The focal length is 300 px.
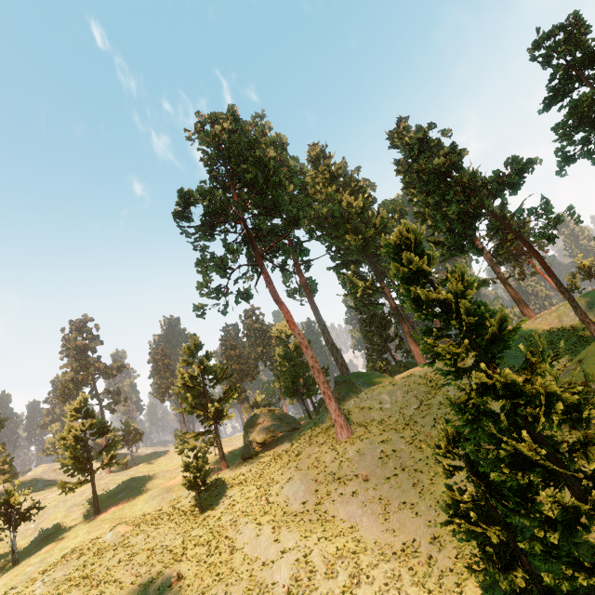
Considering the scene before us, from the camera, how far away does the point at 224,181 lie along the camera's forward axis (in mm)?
45188

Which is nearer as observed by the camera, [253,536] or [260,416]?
[253,536]

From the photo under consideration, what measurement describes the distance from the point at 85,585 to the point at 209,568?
995 centimetres

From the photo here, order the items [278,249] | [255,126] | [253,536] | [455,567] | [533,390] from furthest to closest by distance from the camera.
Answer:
1. [255,126]
2. [278,249]
3. [253,536]
4. [455,567]
5. [533,390]

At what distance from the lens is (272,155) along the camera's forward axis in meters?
39.7

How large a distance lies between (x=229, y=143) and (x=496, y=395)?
45439 millimetres

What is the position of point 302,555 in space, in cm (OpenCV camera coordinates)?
(33, 1667, 1922)

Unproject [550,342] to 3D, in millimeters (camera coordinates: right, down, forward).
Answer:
(23378, 4161, 27453)

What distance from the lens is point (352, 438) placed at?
2856 cm

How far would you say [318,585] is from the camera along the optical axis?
57.1 ft

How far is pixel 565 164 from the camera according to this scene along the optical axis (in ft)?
83.9

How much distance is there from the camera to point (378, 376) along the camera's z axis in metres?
44.6

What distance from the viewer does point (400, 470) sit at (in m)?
22.9

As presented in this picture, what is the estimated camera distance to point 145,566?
72.1 feet

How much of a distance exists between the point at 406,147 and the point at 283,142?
1358 inches

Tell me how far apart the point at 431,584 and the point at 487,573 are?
24.3ft

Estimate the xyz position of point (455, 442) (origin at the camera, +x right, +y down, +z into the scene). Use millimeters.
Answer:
(6518, 5979, 12305)

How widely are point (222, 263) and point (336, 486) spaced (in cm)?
2493

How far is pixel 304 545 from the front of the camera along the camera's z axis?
65.2ft

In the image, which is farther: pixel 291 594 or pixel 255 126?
pixel 255 126

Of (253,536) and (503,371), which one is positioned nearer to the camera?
(503,371)

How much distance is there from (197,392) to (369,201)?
4178 centimetres

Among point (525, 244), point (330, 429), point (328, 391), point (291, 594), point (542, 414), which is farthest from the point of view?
point (330, 429)
